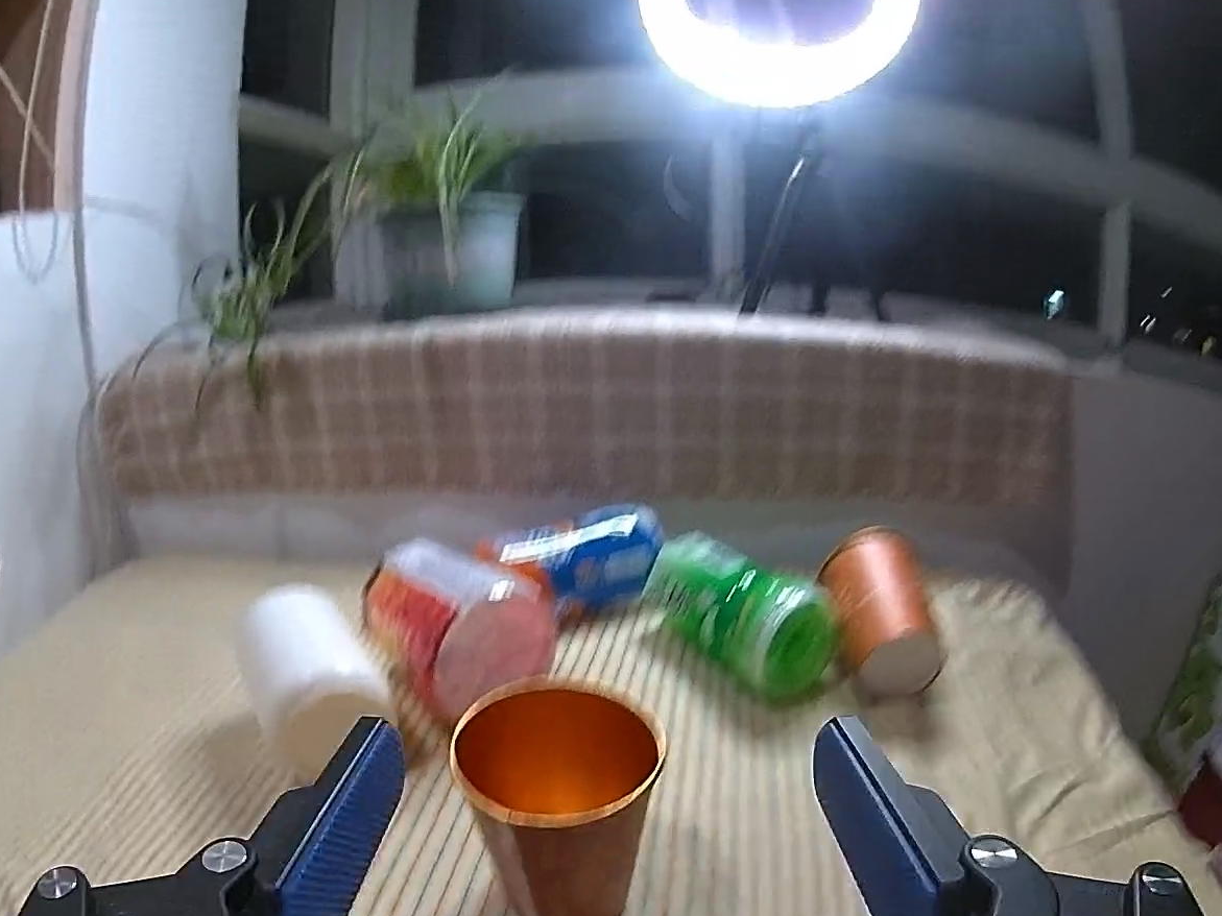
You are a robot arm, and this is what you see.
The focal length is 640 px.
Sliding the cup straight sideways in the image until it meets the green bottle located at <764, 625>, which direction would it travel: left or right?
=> Right
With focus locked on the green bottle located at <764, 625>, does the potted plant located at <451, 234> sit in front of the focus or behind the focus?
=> Behind the focus
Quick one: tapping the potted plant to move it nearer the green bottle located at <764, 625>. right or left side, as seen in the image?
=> Left
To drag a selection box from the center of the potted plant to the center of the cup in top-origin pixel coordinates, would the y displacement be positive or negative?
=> Positive
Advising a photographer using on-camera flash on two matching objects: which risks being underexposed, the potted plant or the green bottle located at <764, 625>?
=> The potted plant
